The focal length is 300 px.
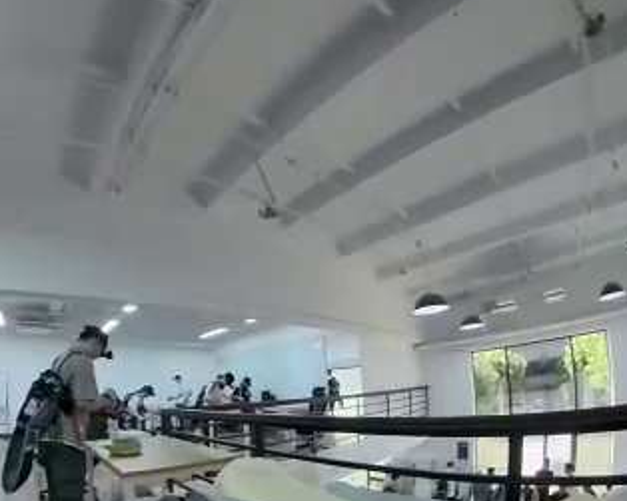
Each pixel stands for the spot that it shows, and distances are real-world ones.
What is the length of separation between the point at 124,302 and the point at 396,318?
604.7cm

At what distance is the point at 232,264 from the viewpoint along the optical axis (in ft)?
13.318

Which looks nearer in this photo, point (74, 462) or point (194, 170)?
point (74, 462)

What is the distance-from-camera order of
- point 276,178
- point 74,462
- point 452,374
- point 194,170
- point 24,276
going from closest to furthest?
point 74,462 → point 24,276 → point 194,170 → point 276,178 → point 452,374

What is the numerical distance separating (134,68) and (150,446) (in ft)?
9.624

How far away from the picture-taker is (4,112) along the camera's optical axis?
1700 millimetres

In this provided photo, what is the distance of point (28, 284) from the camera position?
197.6 cm

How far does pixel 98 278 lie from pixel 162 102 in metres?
1.799

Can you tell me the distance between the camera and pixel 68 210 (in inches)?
101.40

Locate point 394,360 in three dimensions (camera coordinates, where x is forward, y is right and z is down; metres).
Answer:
(6.619, 1.849, 2.249)

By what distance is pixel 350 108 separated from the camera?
11.389 ft

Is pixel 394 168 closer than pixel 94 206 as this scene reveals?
No

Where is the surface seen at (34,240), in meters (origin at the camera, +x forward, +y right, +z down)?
(2.179, -2.610, -0.297)

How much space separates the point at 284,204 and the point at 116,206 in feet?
8.105

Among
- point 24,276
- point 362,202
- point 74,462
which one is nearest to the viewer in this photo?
point 74,462

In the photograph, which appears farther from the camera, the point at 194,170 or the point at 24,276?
the point at 194,170

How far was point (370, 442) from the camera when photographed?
538.2 centimetres

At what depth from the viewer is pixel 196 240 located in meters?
3.732

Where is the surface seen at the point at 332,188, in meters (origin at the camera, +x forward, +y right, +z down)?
(4.536, 0.273, -0.851)

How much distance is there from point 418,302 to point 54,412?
4.904m

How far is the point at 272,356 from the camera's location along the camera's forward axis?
569.9 centimetres

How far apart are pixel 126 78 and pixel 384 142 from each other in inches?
117.23

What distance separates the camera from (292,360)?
222.39 inches
